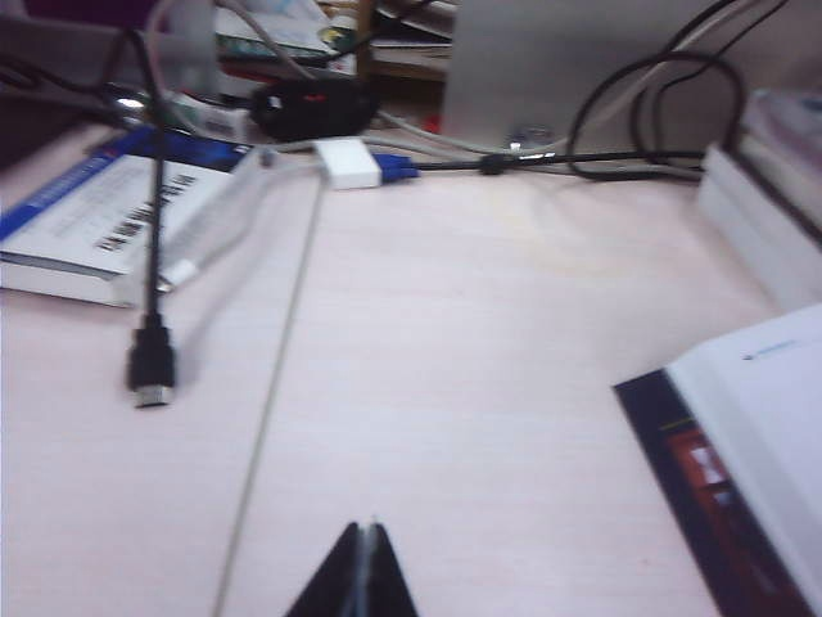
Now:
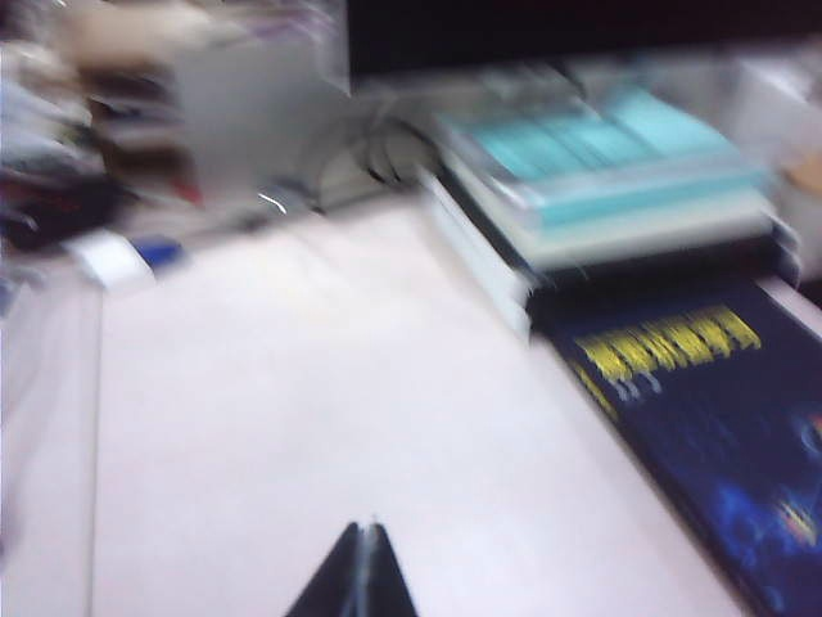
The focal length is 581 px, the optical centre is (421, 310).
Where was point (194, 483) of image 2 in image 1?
[395, 388]
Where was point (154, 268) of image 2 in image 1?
[384, 177]
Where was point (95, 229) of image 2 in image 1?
[333, 128]
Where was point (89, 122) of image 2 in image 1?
[353, 27]
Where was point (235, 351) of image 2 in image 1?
[456, 272]
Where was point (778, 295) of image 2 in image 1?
out of view
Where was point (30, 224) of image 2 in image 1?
[275, 103]
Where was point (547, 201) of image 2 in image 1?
out of view
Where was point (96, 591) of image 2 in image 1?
[263, 466]
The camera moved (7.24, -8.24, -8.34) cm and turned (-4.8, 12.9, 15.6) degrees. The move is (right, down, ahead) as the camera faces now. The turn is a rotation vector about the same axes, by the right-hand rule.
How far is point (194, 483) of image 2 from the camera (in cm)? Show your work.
Same point in image 1: (395, 388)
Lens distortion: small
Without the rotation = (395, 388) rotated by (4.8, -12.9, -15.6) degrees = (279, 363)
Disparity in y = 363 - 483 = -120 px
Pixels from centre = 363 - 310 = 53 px
Depth = (focal length * move down - pixels from centre * move ahead) / disparity = (581 * (-8.24) - 53 * (-8.34)) / (-120) = (-4787.44 - (-442.02)) / (-120) = -4345.42 / (-120) = 36.2 cm
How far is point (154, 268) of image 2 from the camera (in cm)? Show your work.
Same point in image 1: (384, 177)
Lens distortion: small
Without the rotation = (384, 177) rotated by (4.8, -12.9, -15.6) degrees = (203, 152)
Disparity in y = 152 - 268 = -116 px
Pixels from centre = 152 - 310 = -158 px
Depth = (focal length * move down - pixels from centre * move ahead) / disparity = (581 * (-8.24) - (-158) * (-8.34)) / (-116) = (-4787.44 - 1317.72) / (-116) = -6105.16 / (-116) = 52.6 cm
